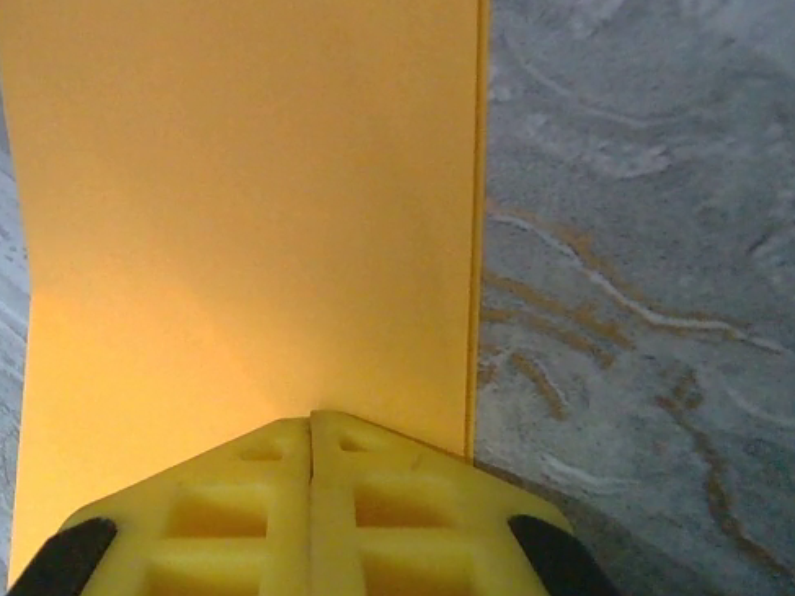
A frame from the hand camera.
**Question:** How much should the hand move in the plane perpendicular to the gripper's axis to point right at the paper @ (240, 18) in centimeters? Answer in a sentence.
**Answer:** Aligning the claw with the paper in the end effector's frame takes 1.0 cm left and 5.8 cm up.

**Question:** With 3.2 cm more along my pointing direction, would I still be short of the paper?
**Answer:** No.

